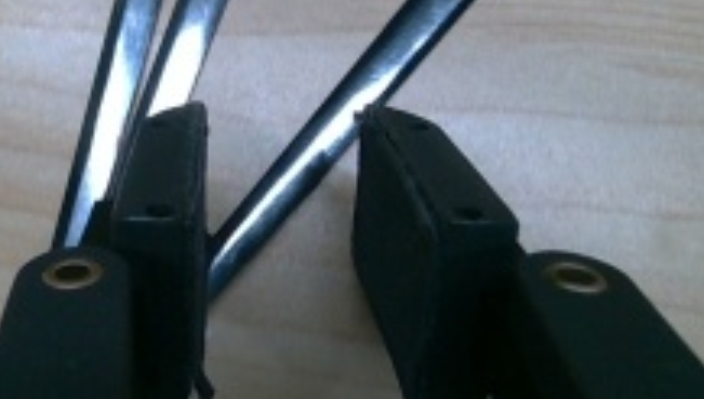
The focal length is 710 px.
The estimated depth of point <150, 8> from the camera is 11.8 centimeters.
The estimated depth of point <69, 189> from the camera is 10.7 centimeters.
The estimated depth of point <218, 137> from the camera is 11.4 centimeters.
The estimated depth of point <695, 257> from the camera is 12.1 centimeters.
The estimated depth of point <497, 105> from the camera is 12.3 centimeters.
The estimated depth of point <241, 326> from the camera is 10.7 centimeters.
